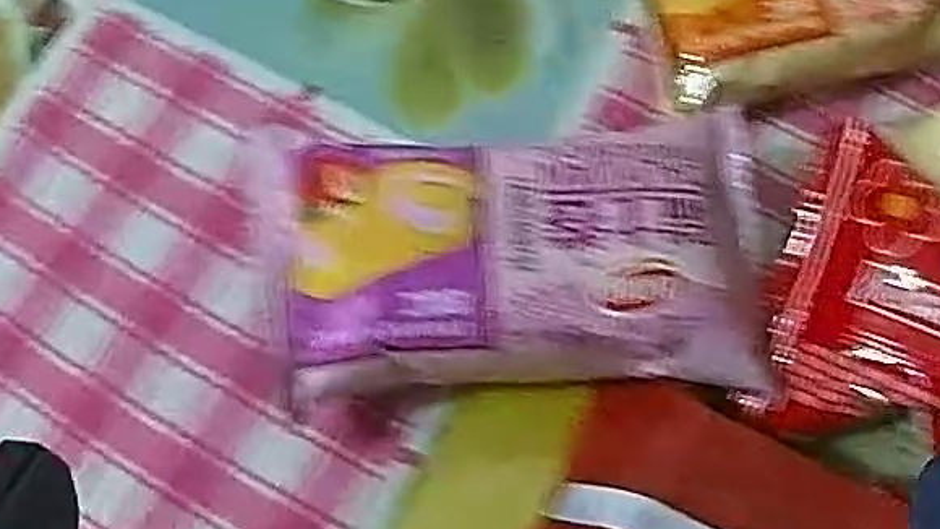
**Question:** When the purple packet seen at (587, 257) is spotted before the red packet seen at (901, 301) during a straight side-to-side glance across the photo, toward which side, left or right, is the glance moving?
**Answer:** right

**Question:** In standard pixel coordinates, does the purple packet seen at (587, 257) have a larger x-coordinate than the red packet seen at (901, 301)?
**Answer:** no

